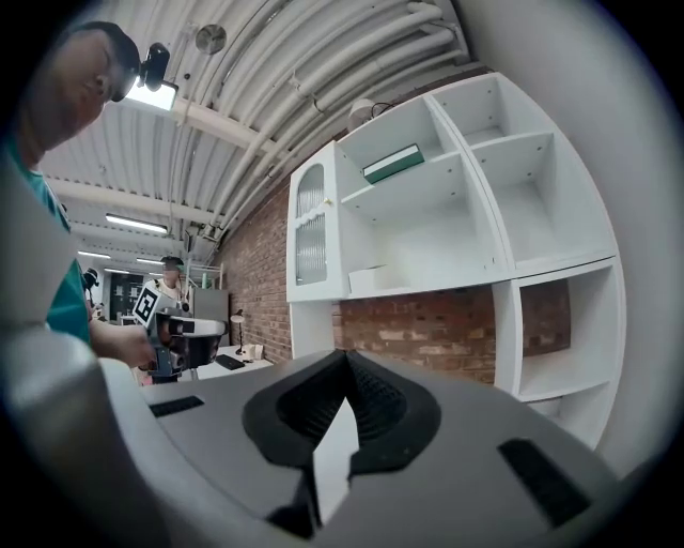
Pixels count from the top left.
Prompt: Say whether the book near (392, 163) is located less than 0.2 metres from the camera that shot this. Answer in JSON.
Response: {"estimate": false}

Prompt: Estimate the camera's range to point (205, 221). Measure in meters. Answer in JSON.
Response: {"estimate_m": 2.48}

Prompt: Any idea how far the book near (392, 163) is from point (226, 154) in meters? Answer in JSON.
Response: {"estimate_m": 2.21}

